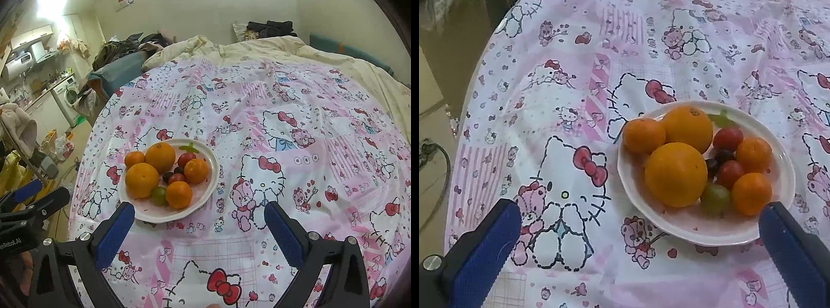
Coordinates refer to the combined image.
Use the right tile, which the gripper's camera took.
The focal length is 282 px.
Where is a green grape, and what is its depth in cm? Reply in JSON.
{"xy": [715, 198], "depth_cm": 26.6}
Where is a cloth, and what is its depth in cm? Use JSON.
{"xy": [729, 48], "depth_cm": 50.0}
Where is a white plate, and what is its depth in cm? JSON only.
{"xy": [729, 231], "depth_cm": 25.0}
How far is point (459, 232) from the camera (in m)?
0.26
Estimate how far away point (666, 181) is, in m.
0.25
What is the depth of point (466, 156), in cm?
30.4
